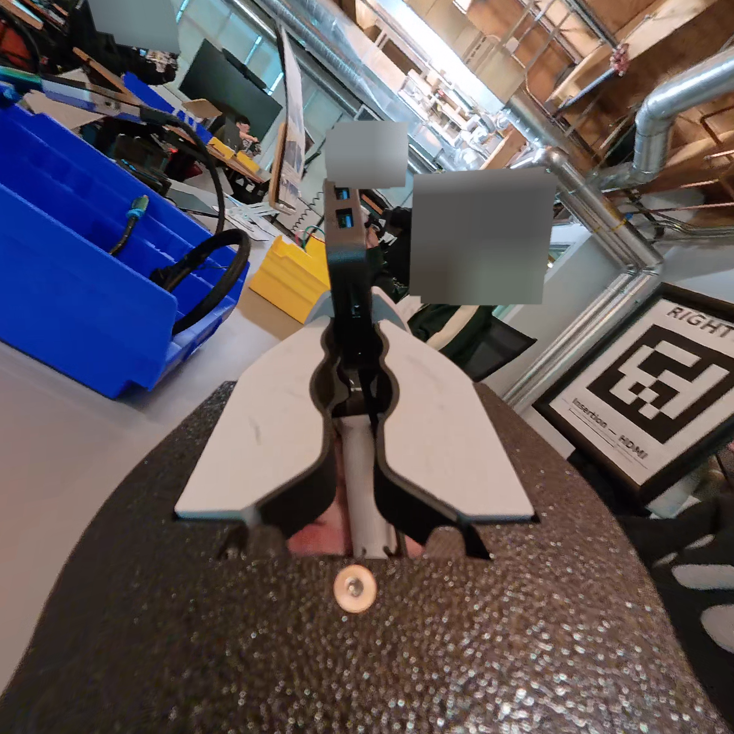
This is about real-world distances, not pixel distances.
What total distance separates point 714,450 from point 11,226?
76.3 cm

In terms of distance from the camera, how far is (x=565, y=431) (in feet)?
2.11

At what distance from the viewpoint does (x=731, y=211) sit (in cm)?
290.3

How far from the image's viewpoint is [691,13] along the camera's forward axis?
1.97m

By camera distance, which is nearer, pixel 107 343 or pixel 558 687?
pixel 558 687

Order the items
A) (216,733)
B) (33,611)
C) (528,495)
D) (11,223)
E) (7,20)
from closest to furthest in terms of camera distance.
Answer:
(216,733) < (528,495) < (33,611) < (11,223) < (7,20)

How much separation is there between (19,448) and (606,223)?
163.59 inches

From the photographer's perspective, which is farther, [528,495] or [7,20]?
[7,20]

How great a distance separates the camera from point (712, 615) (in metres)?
0.25

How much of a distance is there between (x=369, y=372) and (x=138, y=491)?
12.4 cm

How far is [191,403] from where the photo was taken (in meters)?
0.31

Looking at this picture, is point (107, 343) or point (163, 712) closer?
point (163, 712)

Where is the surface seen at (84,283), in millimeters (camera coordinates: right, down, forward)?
(-184, -55, 218)

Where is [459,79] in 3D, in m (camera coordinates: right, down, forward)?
(0.851, -2.647, 3.071)

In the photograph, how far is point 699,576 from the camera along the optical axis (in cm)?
27.2

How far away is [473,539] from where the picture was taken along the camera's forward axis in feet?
0.21

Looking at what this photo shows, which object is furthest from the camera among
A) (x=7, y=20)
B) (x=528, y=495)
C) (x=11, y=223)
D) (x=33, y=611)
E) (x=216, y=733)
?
(x=7, y=20)

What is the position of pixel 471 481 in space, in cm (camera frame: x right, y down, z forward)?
(2.1, 2.2, 7.0)

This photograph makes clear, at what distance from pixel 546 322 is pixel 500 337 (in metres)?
3.04

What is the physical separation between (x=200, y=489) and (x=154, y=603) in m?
0.02

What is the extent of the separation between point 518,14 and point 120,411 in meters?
4.58

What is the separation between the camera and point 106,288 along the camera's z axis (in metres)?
0.22

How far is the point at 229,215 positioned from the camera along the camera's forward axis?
109.7 cm
